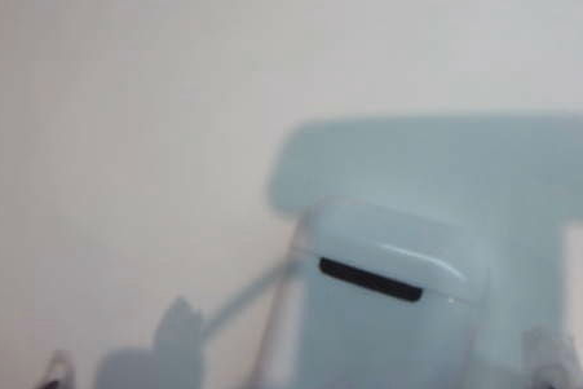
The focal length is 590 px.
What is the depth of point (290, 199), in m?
0.156
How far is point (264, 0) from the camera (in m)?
0.173
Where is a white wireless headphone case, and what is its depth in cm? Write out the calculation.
Location: (363, 357)
Opposite edges: (270, 320), (463, 372)
Size in the image = √((463 - 270)² + (372 - 320)²) = 200 px
Actual size ≈ 4.2 cm
Depth = focal length × actual size / size in the image = 590 × 4.2 / 200 = 12.4 cm
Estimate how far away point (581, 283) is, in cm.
13.2
